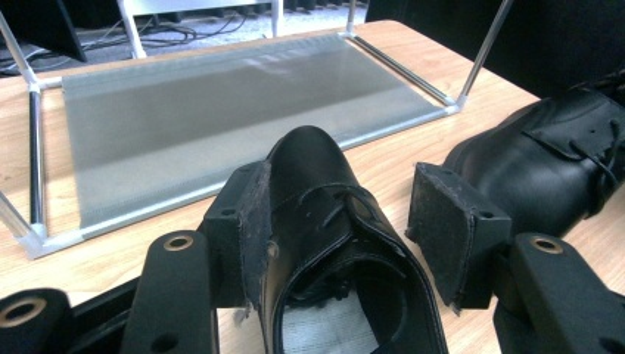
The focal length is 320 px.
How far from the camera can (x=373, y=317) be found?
0.196 m

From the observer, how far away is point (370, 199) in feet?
0.602

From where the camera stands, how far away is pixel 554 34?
3.677ft

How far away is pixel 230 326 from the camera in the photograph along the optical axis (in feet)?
0.723

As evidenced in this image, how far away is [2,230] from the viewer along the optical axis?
0.844 ft

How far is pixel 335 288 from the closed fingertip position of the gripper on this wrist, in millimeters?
89

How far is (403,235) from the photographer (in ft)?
0.942

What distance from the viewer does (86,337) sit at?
58 mm

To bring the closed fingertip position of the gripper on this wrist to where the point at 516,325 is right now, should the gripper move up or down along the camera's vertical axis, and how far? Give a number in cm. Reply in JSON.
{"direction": "down", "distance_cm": 2.3}

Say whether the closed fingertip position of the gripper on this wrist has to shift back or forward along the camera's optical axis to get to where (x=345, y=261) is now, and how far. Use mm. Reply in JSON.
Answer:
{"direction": "forward", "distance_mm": 37}

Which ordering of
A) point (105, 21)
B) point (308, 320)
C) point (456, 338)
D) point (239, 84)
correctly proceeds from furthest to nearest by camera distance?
point (105, 21) > point (239, 84) > point (456, 338) > point (308, 320)

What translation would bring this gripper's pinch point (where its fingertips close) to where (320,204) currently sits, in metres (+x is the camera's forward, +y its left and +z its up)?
(0.071, 0.005, -0.008)

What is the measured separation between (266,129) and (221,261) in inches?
12.25

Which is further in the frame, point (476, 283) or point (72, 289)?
point (72, 289)

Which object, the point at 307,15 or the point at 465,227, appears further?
the point at 307,15

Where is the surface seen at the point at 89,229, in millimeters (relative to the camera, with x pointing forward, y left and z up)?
(256, 180, -42)

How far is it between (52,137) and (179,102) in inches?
5.32

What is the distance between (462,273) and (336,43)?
54.2 cm

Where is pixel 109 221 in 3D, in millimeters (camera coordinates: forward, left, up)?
(263, 168, -37)

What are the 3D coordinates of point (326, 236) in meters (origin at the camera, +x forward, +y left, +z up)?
(0.162, -0.007, -0.030)

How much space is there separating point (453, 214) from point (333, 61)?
468 mm

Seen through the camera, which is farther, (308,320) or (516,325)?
(308,320)

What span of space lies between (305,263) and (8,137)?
37.1 centimetres

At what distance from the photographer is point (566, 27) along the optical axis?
1088 mm

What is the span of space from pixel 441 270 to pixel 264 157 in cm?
27.2

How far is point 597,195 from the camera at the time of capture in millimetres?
224

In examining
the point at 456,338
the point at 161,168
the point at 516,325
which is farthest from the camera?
the point at 161,168
